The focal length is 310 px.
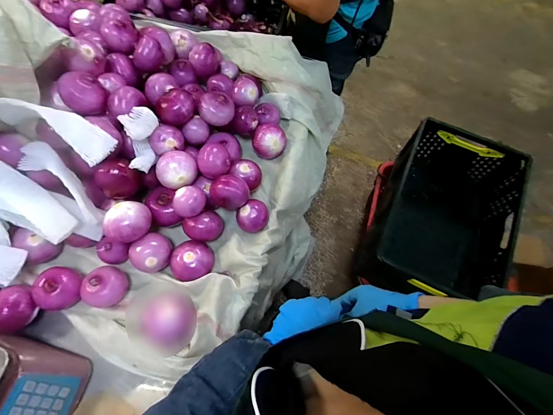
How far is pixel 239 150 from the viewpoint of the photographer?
2.633 ft

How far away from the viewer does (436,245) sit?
1299 millimetres

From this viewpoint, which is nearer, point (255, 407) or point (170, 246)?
point (255, 407)

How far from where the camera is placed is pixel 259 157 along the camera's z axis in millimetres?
838

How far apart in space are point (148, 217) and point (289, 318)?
39.4cm

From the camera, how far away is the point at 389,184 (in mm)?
1366

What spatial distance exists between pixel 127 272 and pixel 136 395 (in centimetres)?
25.7

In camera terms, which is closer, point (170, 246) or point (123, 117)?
point (123, 117)

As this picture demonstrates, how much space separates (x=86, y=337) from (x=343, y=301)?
55.0 cm

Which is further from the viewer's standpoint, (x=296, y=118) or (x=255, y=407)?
(x=296, y=118)

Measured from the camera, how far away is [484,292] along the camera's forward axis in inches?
16.70

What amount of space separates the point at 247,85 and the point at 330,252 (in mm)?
1118

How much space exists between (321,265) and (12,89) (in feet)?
4.62

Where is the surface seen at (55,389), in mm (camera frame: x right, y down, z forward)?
(-432, 356, 603)

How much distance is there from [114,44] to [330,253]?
4.331 feet

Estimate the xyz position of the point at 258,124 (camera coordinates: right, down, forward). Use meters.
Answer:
(-0.045, -0.216, 0.798)

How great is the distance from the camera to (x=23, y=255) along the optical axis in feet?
2.15

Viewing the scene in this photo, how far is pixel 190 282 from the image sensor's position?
26.29 inches

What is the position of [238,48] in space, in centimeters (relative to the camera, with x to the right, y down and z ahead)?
(-11.1, -46.4, 89.9)

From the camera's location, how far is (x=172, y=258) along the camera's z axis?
26.96 inches

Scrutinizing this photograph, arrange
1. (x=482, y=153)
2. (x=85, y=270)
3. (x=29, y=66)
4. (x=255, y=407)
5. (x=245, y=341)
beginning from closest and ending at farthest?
(x=255, y=407), (x=245, y=341), (x=29, y=66), (x=85, y=270), (x=482, y=153)

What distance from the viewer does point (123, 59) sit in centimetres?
78.2

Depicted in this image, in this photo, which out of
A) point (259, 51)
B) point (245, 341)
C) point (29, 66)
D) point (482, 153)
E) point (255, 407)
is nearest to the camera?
point (255, 407)
